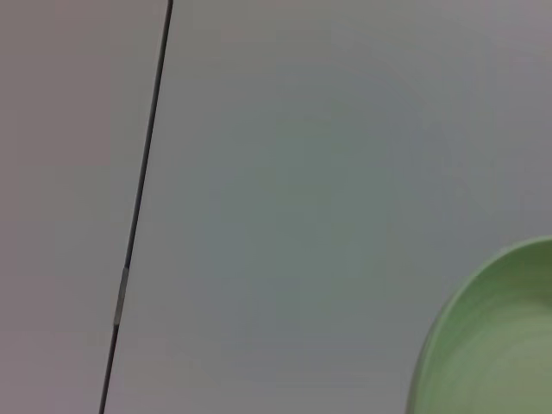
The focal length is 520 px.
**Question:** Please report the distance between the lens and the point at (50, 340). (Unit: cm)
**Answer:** Roughly 42.1 centimetres.

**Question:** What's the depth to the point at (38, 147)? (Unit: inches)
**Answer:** Estimated at 16.8 inches.

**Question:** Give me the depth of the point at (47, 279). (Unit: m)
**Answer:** I'd say 0.423 metres.

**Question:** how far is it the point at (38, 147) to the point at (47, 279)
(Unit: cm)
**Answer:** Straight line: 10.7 centimetres.

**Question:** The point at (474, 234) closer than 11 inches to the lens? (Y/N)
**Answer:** N

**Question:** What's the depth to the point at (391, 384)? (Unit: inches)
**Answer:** Somewhere near 17.0 inches.

